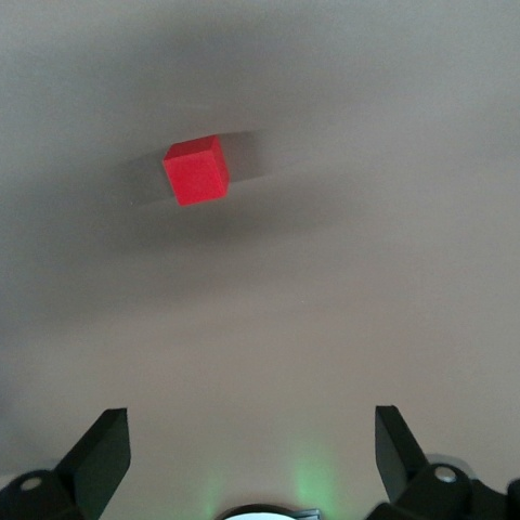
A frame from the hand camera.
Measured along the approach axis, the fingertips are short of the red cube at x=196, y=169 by 5.2 in.
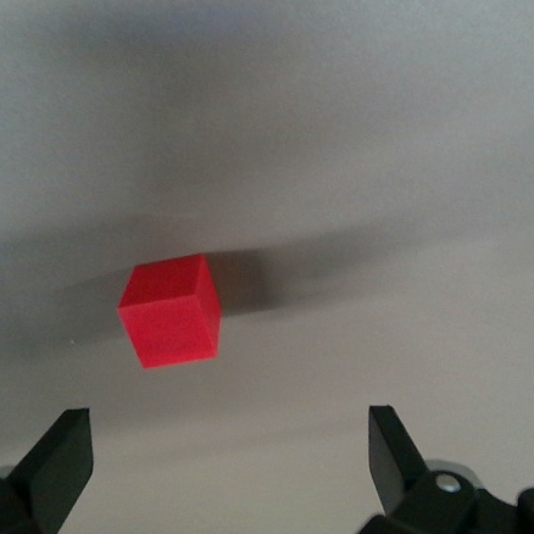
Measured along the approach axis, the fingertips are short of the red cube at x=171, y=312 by 1.4 in.
